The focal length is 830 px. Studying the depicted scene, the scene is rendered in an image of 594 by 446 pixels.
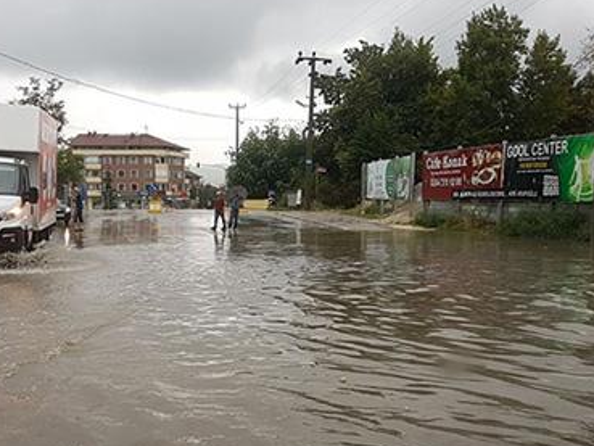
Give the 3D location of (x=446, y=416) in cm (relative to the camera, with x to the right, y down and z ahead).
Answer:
(105, 137, 597)

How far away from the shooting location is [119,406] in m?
5.91

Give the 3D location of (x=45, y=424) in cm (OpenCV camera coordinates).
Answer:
(-167, 134, 540)

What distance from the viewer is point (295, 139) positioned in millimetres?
75784

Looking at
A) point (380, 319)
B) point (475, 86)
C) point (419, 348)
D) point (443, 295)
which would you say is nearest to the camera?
point (419, 348)

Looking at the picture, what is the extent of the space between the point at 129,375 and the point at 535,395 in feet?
10.7

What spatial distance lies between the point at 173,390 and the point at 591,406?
3134 millimetres

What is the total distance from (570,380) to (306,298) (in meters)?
5.15

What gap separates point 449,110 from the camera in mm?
42772

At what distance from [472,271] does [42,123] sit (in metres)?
10.2

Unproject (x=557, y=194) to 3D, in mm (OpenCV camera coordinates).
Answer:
(7849, -864, 26061)

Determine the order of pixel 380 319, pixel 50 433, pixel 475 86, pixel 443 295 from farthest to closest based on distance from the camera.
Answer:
pixel 475 86 → pixel 443 295 → pixel 380 319 → pixel 50 433

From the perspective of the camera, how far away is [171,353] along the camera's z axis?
7769 mm

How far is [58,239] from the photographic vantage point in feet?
81.0

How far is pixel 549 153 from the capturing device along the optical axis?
26652mm

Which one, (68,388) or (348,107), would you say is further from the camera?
(348,107)

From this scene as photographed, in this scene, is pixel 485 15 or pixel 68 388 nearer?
pixel 68 388

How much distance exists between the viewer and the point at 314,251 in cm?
2054

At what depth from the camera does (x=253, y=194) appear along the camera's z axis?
7874cm

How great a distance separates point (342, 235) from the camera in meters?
27.6

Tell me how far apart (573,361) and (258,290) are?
5.67 m

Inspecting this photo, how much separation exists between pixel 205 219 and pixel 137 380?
34647 millimetres

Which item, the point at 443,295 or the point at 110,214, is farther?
the point at 110,214
